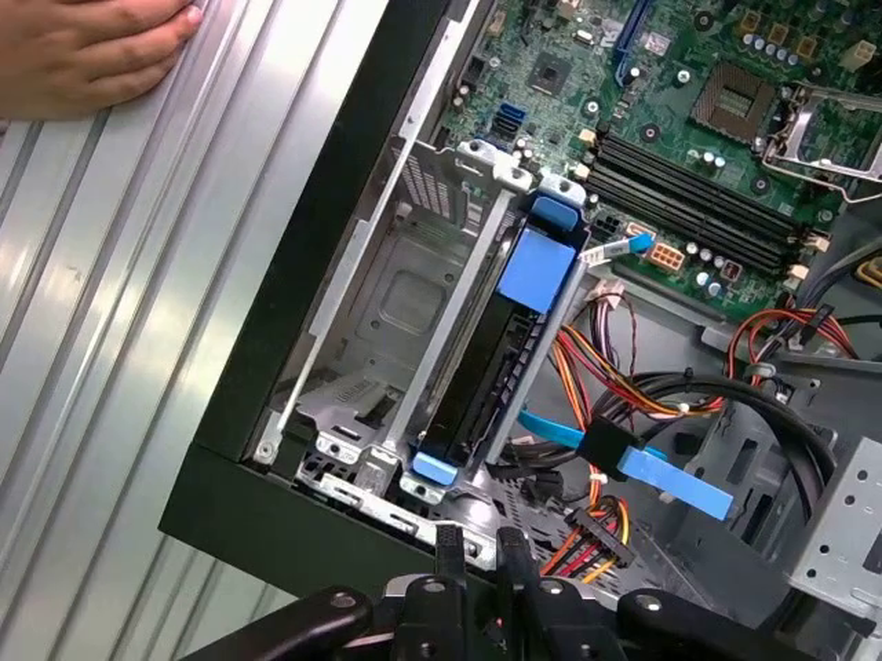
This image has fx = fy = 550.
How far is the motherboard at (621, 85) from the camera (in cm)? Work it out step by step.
Physical size ≈ 23.8 cm
Edge pixels: (485, 28), (852, 183)
Size in pixels = √((852 - 485)² + (183 - 28)²) = 398 px
Depth = focal length × physical size / size in pixels = 550 × 23.8 / 398 = 32.9 cm
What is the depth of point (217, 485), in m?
0.192
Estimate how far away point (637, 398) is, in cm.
29.0
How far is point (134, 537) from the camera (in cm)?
37.8
